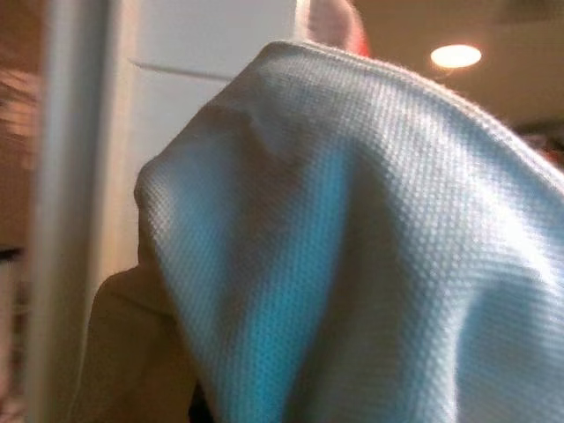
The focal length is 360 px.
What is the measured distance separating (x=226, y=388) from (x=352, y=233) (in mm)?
33

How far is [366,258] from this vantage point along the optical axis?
6.1 centimetres

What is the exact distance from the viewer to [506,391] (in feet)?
0.188

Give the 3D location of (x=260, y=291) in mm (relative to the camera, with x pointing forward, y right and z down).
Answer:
(61, -4, 14)

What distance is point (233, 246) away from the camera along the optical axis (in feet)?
0.215

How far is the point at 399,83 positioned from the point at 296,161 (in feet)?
0.083

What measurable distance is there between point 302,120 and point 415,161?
22 millimetres

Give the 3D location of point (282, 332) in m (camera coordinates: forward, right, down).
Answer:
(0.061, 0.000, 0.021)

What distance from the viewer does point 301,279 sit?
0.205 ft

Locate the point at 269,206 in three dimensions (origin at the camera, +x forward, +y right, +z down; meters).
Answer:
(0.065, -0.003, -0.001)

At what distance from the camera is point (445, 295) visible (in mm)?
56

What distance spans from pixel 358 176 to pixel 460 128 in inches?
0.85

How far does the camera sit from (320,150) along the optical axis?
6.3cm

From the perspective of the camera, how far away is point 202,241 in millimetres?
65

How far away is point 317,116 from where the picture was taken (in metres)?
0.066

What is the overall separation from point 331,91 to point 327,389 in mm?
53

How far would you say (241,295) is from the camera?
2.42 inches
